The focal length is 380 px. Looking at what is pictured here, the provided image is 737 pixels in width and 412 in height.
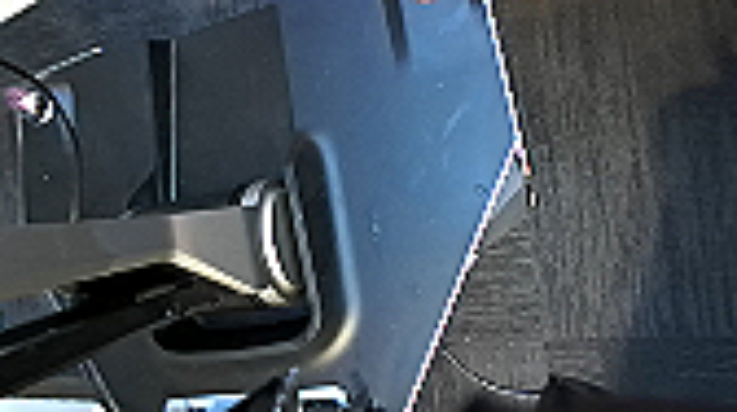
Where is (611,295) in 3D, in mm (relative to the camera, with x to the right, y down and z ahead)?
(423, 144, 634)

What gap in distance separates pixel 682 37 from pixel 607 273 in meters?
0.37

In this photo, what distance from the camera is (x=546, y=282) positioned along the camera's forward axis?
2.152ft

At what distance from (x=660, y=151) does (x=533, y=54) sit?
24.6 cm

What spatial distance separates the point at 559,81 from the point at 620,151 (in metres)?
0.15

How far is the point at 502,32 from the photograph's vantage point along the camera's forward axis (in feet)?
2.02

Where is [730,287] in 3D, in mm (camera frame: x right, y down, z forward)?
(587, 123, 599)

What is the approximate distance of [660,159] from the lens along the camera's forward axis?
590 millimetres

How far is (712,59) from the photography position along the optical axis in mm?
557

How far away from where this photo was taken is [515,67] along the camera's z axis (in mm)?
616

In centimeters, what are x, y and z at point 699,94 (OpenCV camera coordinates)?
(51.0, -17.2, 56.7)

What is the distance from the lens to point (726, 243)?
0.59m

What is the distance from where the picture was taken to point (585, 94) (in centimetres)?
59.8

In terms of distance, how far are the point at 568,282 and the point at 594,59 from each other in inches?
14.25

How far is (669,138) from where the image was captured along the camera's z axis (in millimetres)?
583

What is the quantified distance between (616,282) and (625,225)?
9.6cm

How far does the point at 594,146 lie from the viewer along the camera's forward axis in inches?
23.90

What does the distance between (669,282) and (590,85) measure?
1.125 feet
